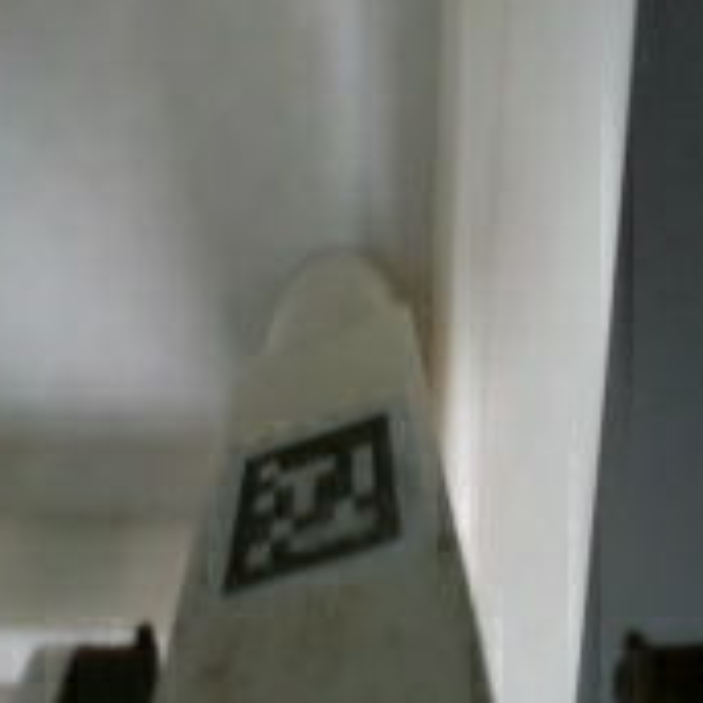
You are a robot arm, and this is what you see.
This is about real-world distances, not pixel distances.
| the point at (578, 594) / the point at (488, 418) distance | 2.6 cm |
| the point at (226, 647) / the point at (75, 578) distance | 7.0 cm |
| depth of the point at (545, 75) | 10.2 cm |
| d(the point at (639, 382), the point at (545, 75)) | 6.1 cm |
